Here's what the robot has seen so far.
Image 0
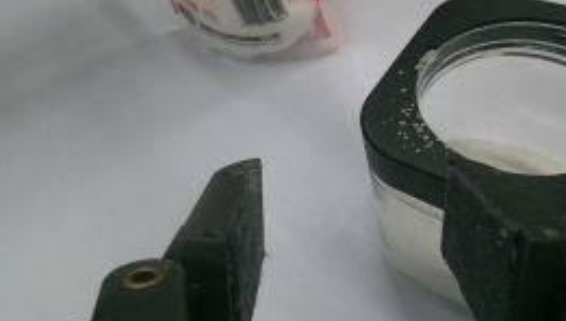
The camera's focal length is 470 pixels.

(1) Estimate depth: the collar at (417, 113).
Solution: 4.9 inches
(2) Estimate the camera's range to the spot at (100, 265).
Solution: 8.7 inches
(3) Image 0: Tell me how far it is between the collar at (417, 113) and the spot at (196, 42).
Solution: 8.5 inches
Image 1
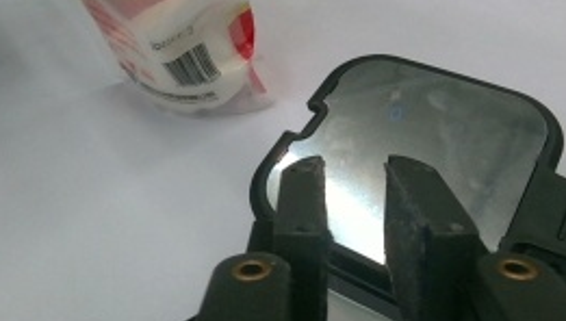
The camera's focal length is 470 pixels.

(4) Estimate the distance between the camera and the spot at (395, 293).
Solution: 3.6 inches
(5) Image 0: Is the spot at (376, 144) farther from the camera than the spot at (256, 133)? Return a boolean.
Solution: false
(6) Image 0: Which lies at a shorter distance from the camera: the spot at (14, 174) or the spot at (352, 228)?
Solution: the spot at (352, 228)
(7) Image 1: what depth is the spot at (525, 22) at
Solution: 10.8 inches
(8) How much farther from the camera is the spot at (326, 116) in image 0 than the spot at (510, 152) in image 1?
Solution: 4.6 inches
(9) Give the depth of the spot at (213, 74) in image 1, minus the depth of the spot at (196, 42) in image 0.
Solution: -2.1 inches
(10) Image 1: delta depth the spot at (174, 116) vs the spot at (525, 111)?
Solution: 6.5 inches
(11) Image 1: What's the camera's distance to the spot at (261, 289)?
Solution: 2.7 inches
